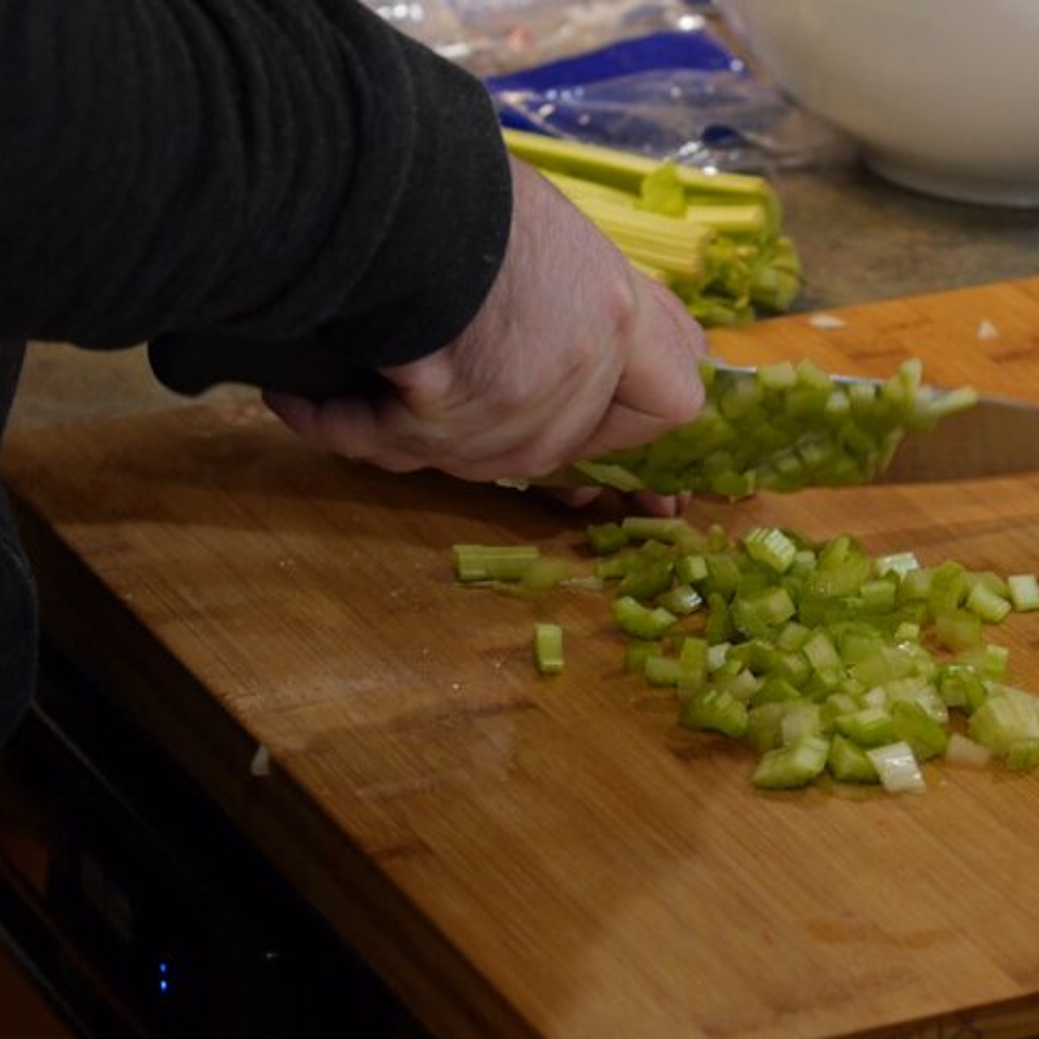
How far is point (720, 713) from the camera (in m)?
1.653
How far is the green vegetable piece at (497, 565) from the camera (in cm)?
175.4
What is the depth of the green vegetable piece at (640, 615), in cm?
171.6
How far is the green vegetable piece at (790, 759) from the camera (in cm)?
162.4
